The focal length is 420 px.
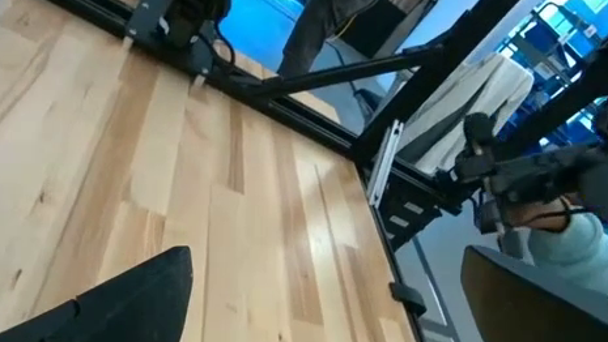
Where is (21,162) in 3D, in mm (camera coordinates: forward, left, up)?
(346, 235, 7)

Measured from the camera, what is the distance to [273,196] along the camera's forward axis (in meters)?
0.54

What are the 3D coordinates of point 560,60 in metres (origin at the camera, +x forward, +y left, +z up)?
(4.514, -2.681, 1.151)

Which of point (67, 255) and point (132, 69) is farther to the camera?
point (132, 69)

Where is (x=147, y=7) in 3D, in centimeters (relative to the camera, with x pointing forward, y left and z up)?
(62.8, 23.1, 24.0)

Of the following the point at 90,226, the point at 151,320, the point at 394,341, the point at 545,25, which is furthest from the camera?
the point at 545,25

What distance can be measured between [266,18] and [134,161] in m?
3.46

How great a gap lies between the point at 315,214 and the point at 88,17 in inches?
15.81

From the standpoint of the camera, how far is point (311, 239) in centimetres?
51.9

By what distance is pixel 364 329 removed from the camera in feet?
1.50

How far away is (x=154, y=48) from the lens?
591 millimetres

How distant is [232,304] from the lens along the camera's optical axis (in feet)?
1.22

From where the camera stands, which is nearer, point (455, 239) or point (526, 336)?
point (526, 336)

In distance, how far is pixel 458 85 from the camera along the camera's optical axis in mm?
1965

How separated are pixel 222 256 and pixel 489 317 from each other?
340 mm

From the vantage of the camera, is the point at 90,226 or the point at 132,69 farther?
the point at 132,69

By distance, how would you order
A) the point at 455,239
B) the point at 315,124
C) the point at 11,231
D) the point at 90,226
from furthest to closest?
1. the point at 455,239
2. the point at 315,124
3. the point at 90,226
4. the point at 11,231

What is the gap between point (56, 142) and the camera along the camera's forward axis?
384 millimetres

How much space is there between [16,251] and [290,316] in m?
0.24

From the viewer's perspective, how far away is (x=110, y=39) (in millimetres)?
568

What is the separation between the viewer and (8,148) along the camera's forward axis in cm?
34.9

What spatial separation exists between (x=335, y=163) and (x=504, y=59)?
1450 millimetres

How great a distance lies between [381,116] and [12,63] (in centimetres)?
52.4
